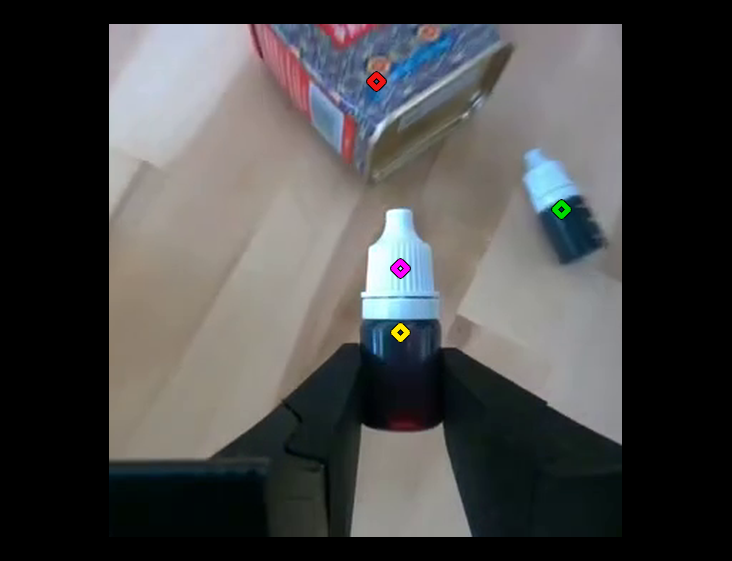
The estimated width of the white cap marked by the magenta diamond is 1.4 centimeters.
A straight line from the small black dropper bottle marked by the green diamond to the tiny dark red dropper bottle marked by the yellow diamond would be 11.5 centimeters long.
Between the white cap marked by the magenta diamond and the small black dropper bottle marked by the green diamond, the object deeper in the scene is the small black dropper bottle.
